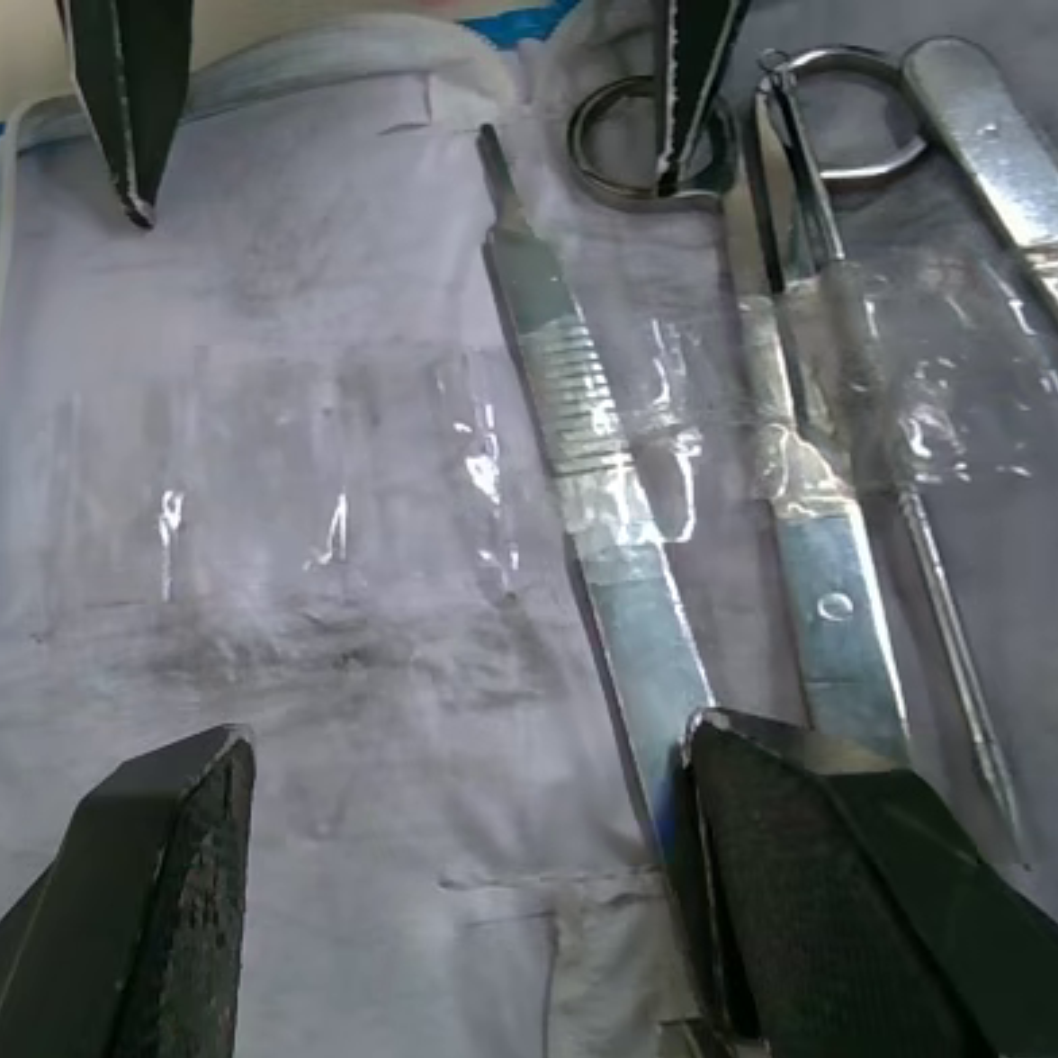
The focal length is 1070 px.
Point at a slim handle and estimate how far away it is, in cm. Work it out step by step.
Pixel: (956, 87)
Edges: (961, 169), (1029, 124)
Apparent span = √((1029 - 961)² + (169 - 124)²) = 82 px
Actual span ≈ 1.1 cm
Distance = focal length × actual span / apparent span = 1070 × 1.1 / 82 = 14.4 cm
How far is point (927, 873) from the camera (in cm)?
6.6
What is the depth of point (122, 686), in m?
0.121
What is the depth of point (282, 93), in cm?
17.1
